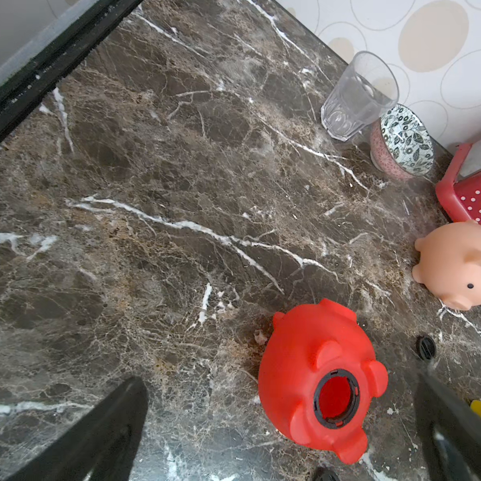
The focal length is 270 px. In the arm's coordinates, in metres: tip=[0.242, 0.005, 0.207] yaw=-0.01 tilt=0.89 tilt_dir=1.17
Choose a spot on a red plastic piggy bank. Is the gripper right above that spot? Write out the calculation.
Red plastic piggy bank: pixel (321, 371)
Where the gripper would land: (192, 358)
Gap right in the image ≈ 0.086 m
Gap up in the image ≈ -0.006 m
Image right, in the arm's axes = (cos(yaw), sin(yaw)) = (cos(-0.01), sin(-0.01)) = (1.000, -0.010)
Image up, in the arm's axes = (-sin(yaw), cos(yaw)) = (0.010, 1.000)
Move = gap right × image right + gap up × image up = 0.086 × (1.000, -0.010) + (-0.006) × (0.010, 1.000) = (0.086, -0.007) m
Target = tip + move = (0.242, 0.005) + (0.086, -0.007) = (0.328, -0.002) m
Length of the move = √(0.086² + (-0.007)²) = 0.086 m
Lined up (within 0.02 m)? 0.086 ≥ 0.02, so no
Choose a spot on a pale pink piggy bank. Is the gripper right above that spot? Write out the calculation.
Pale pink piggy bank: pixel (460, 267)
Where the gripper would land: (192, 358)
Gap right in the image ≈ 0.323 m
Gap up in the image ≈ 0.100 m
Image right, in the arm's axes = (cos(yaw), sin(yaw)) = (cos(-0.01), sin(-0.01)) = (1.000, -0.010)
Image up, in the arm's axes = (-sin(yaw), cos(yaw)) = (0.010, 1.000)
Move = gap right × image right + gap up × image up = 0.323 × (1.000, -0.010) + 0.100 × (0.010, 1.000) = (0.324, 0.097) m
Target = tip + move = (0.242, 0.005) + (0.324, 0.097) = (0.566, 0.102) m
Length of the move = √(0.324² + 0.097²) = 0.338 m
Lined up (within 0.02 m)? 0.338 ≥ 0.02, so no
